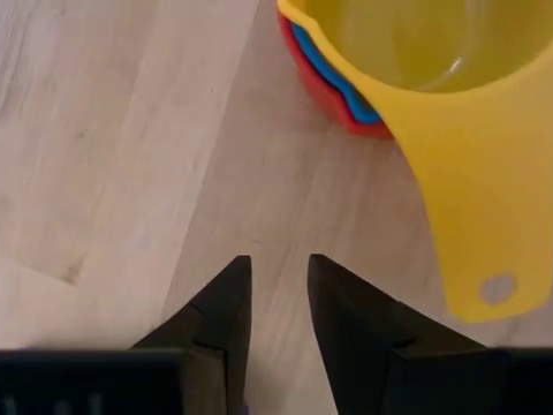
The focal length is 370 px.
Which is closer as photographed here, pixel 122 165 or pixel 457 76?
pixel 457 76

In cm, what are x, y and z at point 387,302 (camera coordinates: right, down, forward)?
(2.2, 1.9, 7.5)

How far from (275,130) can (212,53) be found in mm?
47

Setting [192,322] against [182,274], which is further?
[182,274]

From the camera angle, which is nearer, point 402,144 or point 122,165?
point 402,144

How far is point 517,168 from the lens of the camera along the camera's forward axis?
0.330 ft

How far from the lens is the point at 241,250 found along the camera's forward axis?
16.9 cm

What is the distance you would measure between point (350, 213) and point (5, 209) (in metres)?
0.173

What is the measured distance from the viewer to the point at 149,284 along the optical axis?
0.173m

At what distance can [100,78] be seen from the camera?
176 mm

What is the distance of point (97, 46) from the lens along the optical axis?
176mm

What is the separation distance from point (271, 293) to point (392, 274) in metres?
0.052

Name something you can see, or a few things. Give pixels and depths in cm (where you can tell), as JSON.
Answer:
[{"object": "yellow handle", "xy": [480, 219], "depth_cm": 10.4}, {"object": "yellow cup", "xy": [441, 46], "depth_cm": 15.6}, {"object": "red cup", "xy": [319, 98]}, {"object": "blue cup", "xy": [319, 58], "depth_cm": 11.1}]

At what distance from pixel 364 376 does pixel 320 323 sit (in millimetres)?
25

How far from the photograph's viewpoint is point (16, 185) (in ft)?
0.595

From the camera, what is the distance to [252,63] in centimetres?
16.8

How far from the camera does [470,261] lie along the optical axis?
0.108 metres

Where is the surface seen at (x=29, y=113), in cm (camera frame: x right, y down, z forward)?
(-12.6, -4.8, 18.0)
